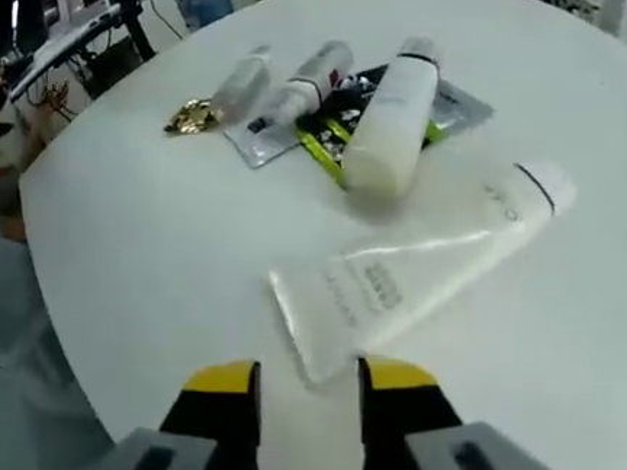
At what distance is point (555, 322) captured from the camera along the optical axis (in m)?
0.122

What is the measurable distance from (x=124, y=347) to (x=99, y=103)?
44.8cm

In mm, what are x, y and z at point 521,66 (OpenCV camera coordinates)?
(254, -203, 263)

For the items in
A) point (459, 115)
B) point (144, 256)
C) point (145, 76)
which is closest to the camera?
point (144, 256)

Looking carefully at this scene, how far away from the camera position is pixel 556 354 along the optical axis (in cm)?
11.3

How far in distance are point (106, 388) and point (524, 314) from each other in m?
0.245

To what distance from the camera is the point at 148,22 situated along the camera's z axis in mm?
1400

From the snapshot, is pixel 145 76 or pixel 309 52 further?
pixel 145 76

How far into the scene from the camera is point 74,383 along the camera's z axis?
0.460 feet

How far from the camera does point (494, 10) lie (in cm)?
39.6

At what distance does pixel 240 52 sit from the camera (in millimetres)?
359

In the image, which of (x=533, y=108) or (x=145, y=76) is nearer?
(x=533, y=108)

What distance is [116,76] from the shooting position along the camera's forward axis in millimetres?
1454

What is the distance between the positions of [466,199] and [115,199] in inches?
10.97

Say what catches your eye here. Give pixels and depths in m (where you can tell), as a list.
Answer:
- long tube (408, 282): 0.152 m
- flat sachet (357, 113)
- thicker bottle (391, 121): 0.166 m

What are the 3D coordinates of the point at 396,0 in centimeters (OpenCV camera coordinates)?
(16.0, -44.2, 43.5)

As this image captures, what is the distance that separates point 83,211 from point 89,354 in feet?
0.489

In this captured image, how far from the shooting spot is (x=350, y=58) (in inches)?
10.12
